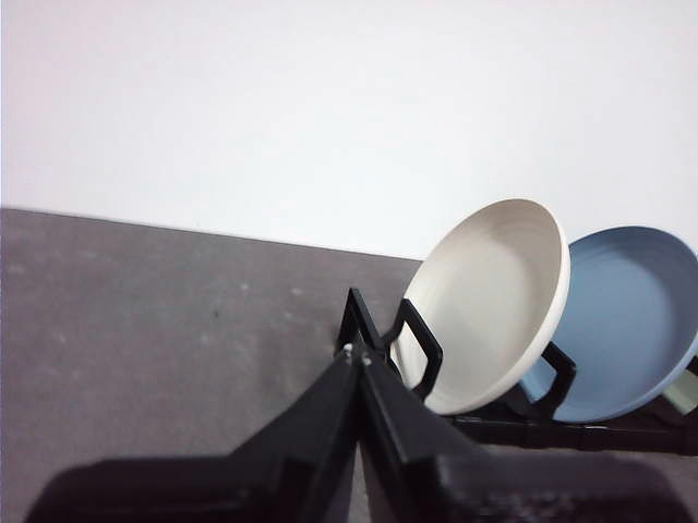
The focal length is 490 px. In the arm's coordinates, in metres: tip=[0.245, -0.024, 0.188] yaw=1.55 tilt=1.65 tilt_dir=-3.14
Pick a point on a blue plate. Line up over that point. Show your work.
Blue plate: at (628, 324)
Spot straight below the gripper: below the picture
Error right in the picture ≈ 0.257 m
Error up in the picture ≈ 0.303 m
Picture right, in the arm's axes = (cos(yaw), sin(yaw)) = (cos(1.55), sin(1.55)) = (0.021, 1.000)
Picture up, in the arm's axes = (-sin(yaw), cos(yaw)) = (-1.000, 0.021)
Move = error right × picture right + error up × picture up = 0.257 × (0.021, 1.000) + 0.303 × (-1.000, 0.021) = (-0.298, 0.263) m
New position = tip + move = (0.245, -0.024) + (-0.298, 0.263) = (-0.053, 0.239) m
Distance to move = √((-0.298)² + 0.263²) = 0.397 m
Lined up already (within 0.02 m)? 0.397 ≥ 0.02, so no
